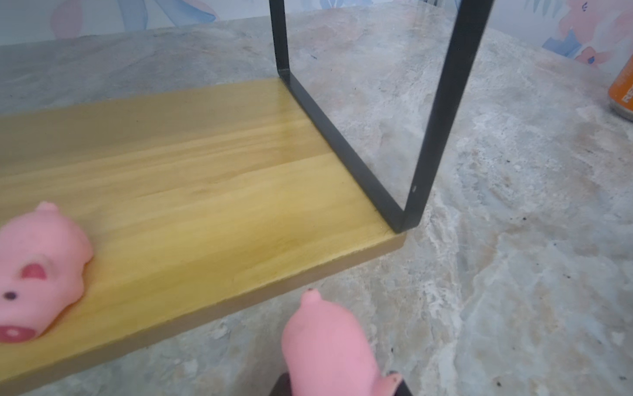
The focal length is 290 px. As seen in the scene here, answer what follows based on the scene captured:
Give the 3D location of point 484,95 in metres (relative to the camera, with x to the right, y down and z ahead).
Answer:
(0.172, -0.097, 0.293)

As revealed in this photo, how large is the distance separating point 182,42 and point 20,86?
156 millimetres

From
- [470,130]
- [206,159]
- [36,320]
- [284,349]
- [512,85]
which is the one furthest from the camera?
[512,85]

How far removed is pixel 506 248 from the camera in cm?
15.9

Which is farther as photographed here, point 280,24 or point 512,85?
point 512,85

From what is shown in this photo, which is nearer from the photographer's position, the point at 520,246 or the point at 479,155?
the point at 520,246

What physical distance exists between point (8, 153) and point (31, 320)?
14.3 cm

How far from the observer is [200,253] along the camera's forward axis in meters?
0.146

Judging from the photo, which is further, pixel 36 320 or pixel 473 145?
pixel 473 145

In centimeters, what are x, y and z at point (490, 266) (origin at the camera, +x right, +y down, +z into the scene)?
(9.6, 3.6, 15.1)

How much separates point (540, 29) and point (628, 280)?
466 mm

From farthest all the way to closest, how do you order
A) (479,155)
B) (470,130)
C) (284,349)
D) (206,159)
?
(470,130) → (479,155) → (206,159) → (284,349)

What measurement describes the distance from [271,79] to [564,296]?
0.872 feet

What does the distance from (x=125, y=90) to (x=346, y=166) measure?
22.5cm

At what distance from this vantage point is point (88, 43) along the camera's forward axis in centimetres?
36.3

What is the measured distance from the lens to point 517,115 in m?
0.266

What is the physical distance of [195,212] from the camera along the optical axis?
6.48 inches

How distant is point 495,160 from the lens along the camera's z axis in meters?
0.218

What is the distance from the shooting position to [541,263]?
152 millimetres

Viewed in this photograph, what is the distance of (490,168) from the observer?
211mm

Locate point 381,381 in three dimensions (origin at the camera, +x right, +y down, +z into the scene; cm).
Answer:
(1.9, 4.9, 7.9)

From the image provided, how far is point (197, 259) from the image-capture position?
0.470 ft

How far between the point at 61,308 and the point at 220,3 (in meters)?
0.449
